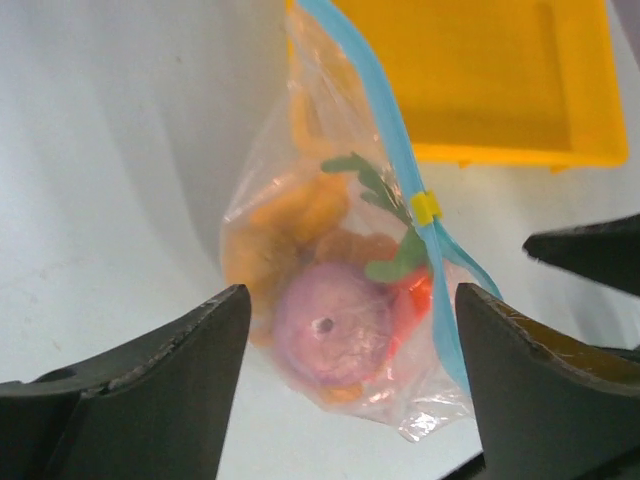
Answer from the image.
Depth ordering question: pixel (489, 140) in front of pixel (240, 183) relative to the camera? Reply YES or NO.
NO
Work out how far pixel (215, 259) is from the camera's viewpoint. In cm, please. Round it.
38
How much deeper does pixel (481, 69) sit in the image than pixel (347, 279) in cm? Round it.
22
